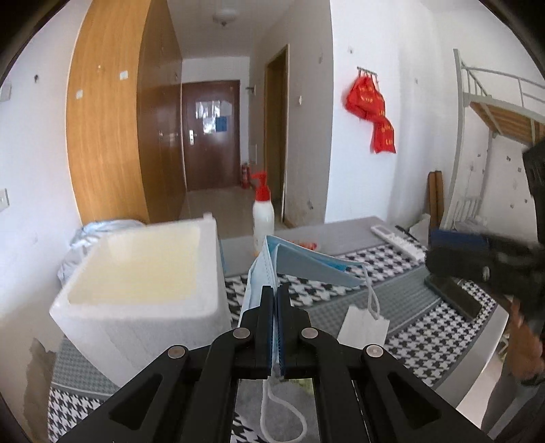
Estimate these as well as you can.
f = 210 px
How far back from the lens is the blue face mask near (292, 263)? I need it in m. about 0.163 meters
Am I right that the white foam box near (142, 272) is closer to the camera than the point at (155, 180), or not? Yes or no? yes
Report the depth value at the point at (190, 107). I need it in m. about 2.894 meters
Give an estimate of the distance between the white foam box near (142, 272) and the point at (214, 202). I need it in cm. about 293.5 centimeters
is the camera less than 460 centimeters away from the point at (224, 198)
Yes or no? yes
